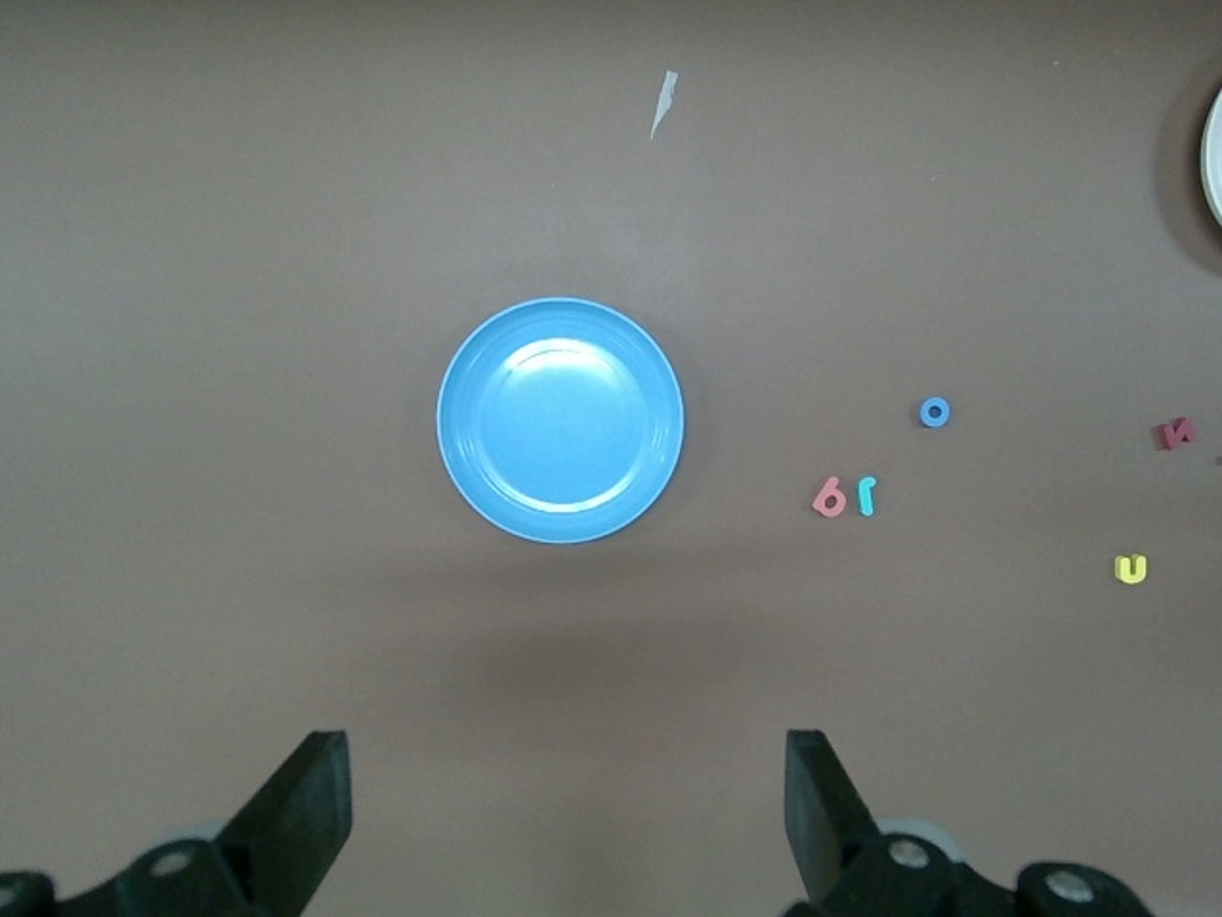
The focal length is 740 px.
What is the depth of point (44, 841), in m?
0.649
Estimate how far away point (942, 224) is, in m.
0.607
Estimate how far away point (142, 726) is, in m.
0.639
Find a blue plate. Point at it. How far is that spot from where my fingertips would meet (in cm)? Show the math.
Where the fingertips would meet: pixel (570, 746), depth ≈ 16.4 cm
Blue plate: pixel (562, 402), depth ≈ 61.1 cm
Ahead = object depth − fingertip depth = 61.1 − 16.4 = 44.7 cm
Right of the fingertips ≈ -3.5 cm
Down from the fingertips ≈ -11.5 cm
Straight-line distance = √(ahead² + right² + down²) = √(44.7² + (-3.5)² + (-11.5)²) = 46.3 cm
